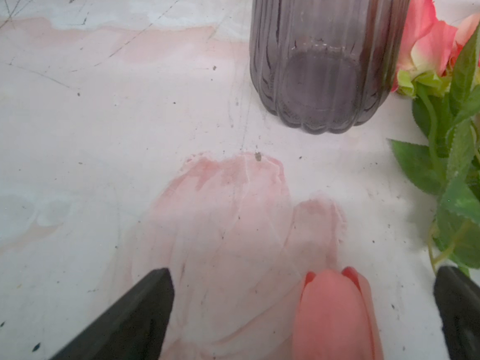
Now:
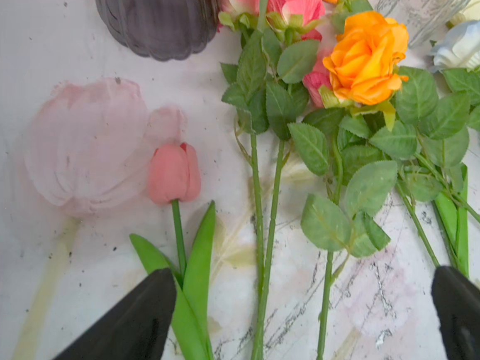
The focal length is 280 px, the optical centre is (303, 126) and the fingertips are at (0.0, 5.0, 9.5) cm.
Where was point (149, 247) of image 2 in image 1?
out of view
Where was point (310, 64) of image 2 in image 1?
out of view
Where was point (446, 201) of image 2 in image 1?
out of view
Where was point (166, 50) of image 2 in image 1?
[322, 120]
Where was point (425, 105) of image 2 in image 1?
out of view
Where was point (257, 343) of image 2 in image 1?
out of view
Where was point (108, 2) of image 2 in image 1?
[263, 59]
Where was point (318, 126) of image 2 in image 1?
out of view
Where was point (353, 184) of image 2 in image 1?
out of view
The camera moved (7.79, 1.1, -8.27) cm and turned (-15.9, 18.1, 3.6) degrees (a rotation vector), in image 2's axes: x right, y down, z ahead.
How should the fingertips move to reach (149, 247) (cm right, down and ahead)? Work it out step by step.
In image 1: out of view, so can't triangulate
Estimated depth ~ 19.9 cm
Right of the camera ~ -10.9 cm
Down from the camera ~ 8.1 cm
Offset = (right, down, depth) - fingertips = (-10.9, 8.1, 19.9) - (0.0, 5.0, 9.5) = (-10.9, 3.1, 10.4) cm
Would the fingertips close on that exact spot? no
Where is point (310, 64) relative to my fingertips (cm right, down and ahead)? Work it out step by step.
In image 1: out of view, so can't triangulate
Estimated depth ~ 28.9 cm
Right of the camera ~ 0.7 cm
Down from the camera ~ -6.0 cm
Offset = (right, down, depth) - fingertips = (0.7, -6.0, 28.9) - (0.0, 5.0, 9.5) = (0.7, -11.0, 19.4) cm
Would the fingertips close on that exact spot? no
